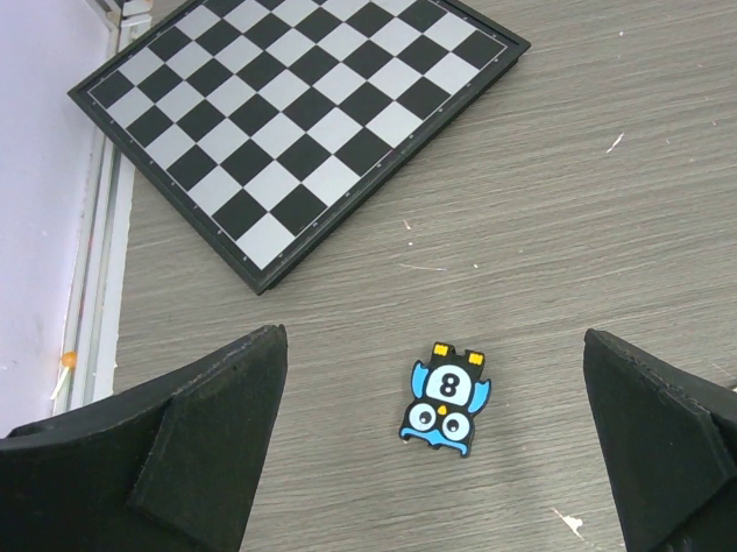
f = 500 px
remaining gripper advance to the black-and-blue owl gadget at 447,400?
Looks like 7.0 cm.
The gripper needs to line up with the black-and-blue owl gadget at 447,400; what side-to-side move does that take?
0.6 cm right, approximately.
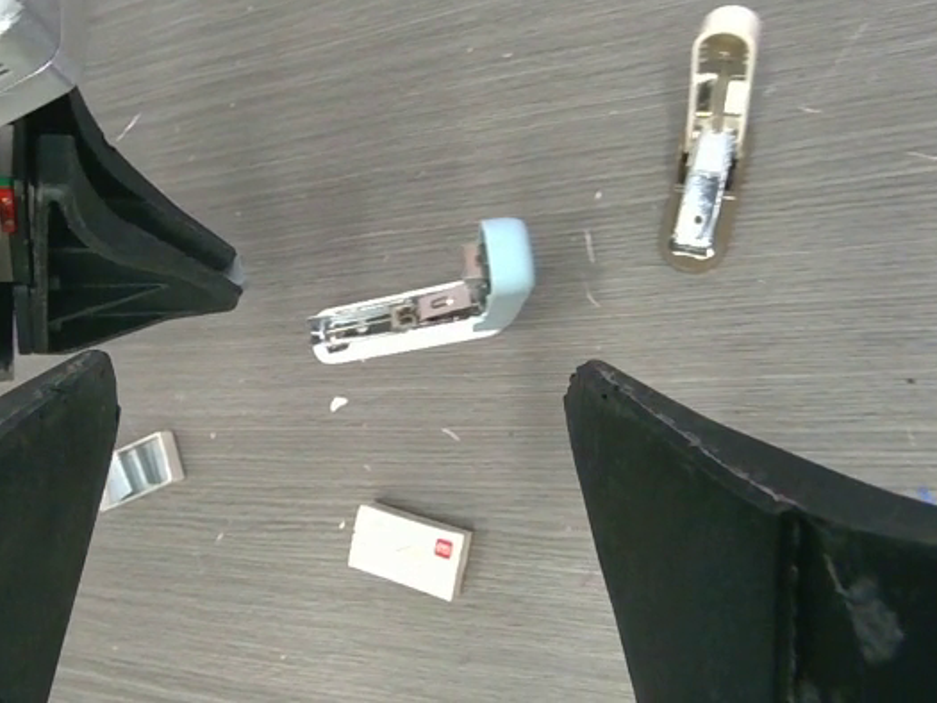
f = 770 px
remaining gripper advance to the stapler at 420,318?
Looks like 14.4 cm.
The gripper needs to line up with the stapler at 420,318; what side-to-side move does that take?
3.5 cm right, approximately.
